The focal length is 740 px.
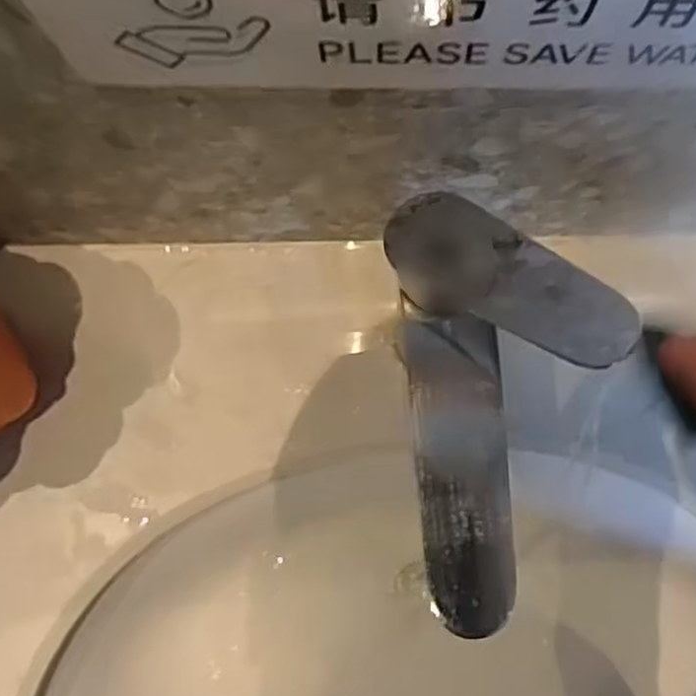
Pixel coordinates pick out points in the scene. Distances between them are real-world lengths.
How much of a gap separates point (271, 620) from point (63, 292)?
0.291 m

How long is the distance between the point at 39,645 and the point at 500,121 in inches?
15.86

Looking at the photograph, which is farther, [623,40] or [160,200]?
[160,200]

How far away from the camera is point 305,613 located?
0.602 meters

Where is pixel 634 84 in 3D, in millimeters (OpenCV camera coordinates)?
(124, -113, 311)

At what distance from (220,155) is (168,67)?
2.98 inches

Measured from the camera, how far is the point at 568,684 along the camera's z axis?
565 millimetres

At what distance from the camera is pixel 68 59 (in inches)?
12.30

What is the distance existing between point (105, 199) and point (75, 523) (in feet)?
0.649

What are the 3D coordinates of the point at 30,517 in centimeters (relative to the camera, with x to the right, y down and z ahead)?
(-19.1, 10.6, 48.4)

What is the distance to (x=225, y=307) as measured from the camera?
504 mm

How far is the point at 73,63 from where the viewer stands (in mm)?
314

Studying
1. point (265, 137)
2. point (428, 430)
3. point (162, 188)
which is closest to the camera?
point (428, 430)

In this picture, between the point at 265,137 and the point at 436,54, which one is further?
the point at 265,137

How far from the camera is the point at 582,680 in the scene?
562 mm

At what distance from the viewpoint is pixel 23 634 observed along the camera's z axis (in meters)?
0.468

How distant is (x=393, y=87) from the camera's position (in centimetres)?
32.4

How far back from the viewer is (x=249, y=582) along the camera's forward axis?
59.6 centimetres

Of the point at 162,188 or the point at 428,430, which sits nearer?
the point at 428,430

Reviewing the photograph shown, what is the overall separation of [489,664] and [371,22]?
0.507 metres

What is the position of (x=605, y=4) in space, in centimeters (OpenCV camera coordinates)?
(9.4, -12.3, 26.5)

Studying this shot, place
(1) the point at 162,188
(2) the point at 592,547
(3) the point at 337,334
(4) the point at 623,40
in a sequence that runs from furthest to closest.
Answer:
(2) the point at 592,547 → (3) the point at 337,334 → (1) the point at 162,188 → (4) the point at 623,40

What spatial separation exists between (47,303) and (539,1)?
36.1 centimetres
